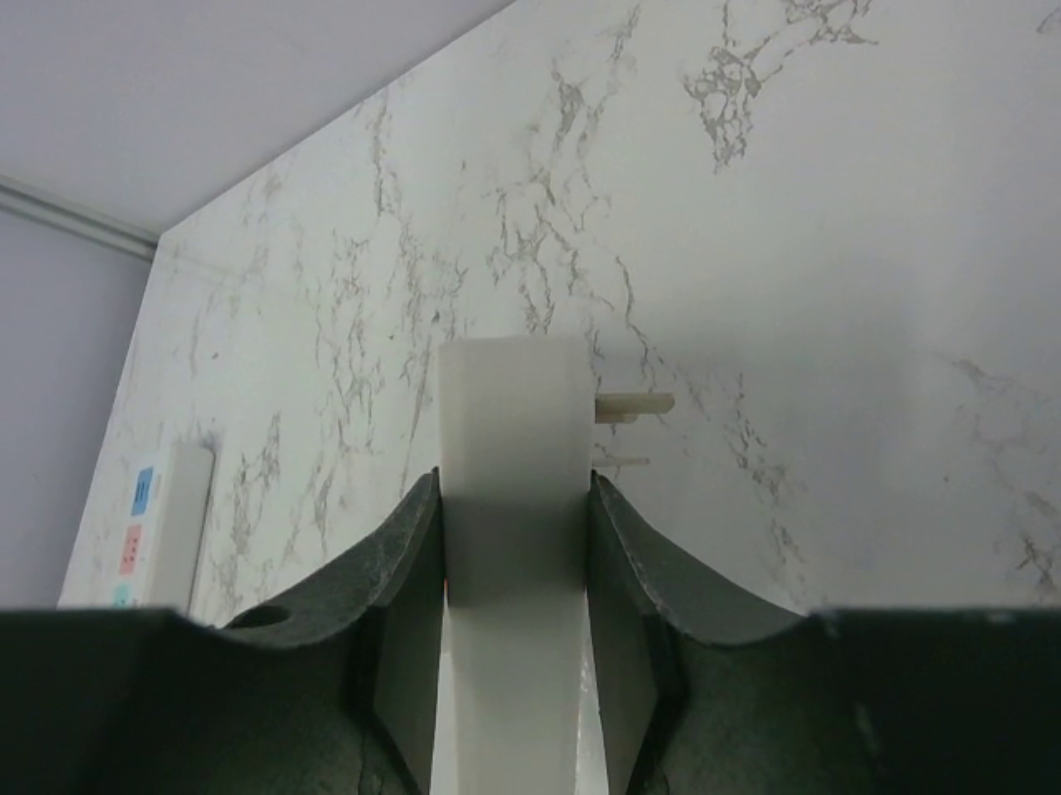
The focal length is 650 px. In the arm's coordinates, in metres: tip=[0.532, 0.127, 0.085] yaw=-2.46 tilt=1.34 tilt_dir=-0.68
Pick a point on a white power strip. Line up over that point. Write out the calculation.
White power strip: pixel (156, 562)
Spot straight below the gripper: (675, 533)
Offset right in the picture: about -0.375 m
Offset up in the picture: about 0.030 m, after correcting for the viewing angle (in raw pixels, the point is below the landing spot)
Picture right, in the arm's axes = (cos(yaw), sin(yaw)) = (cos(-2.46), sin(-2.46)) = (-0.777, -0.630)
Picture up, in the arm's axes = (-sin(yaw), cos(yaw)) = (0.630, -0.777)
Move = offset right * picture right + offset up * picture up = -0.375 * (-0.777, -0.630) + 0.030 * (0.630, -0.777) = (0.310, 0.213) m
Target = tip + move = (0.532, 0.127) + (0.310, 0.213) = (0.842, 0.340) m
Length of the move = sqrt(0.310^2 + 0.213^2) = 0.376 m
Already lined up (within 0.02 m)? 0.376 >= 0.02, so no
